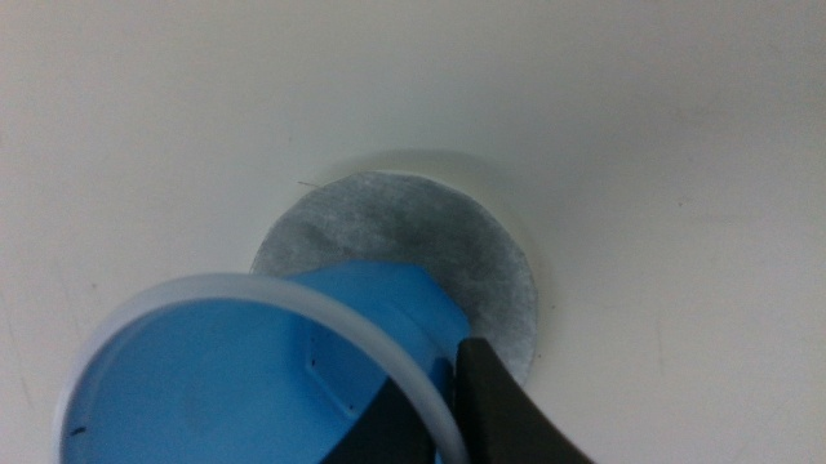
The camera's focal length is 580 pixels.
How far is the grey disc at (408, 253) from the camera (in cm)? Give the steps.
Real span ~ 8.0 cm
Edge pixels: (293, 205), (537, 307)
Apparent span = sqrt((537 - 293)**2 + (307 - 205)**2) = 264 px
Distance from the camera = focal length * real span / apparent span = 580 * 8.0 / 264 = 17.6 cm
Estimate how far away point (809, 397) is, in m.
0.166
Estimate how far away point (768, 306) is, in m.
0.165
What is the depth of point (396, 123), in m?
0.175
